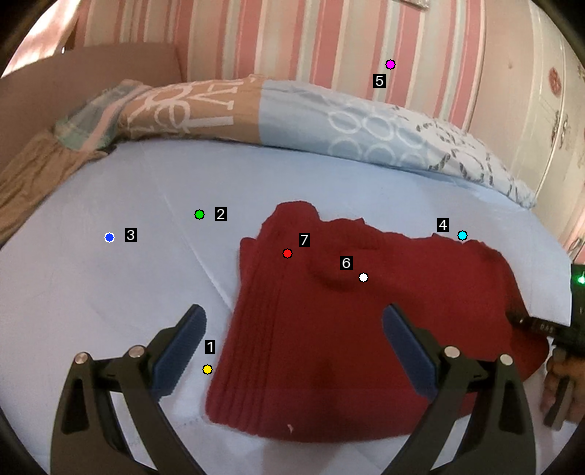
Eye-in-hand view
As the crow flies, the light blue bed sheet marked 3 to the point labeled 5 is 1673 mm.
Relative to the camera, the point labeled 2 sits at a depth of 329 mm.
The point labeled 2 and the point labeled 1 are 237 mm apart.
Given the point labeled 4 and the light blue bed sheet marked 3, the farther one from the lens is the point labeled 4.
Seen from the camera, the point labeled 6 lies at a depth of 228 mm.
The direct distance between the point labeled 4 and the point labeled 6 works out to 309 mm.
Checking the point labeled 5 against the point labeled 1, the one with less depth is the point labeled 1.
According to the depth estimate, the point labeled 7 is 246 mm from the camera.
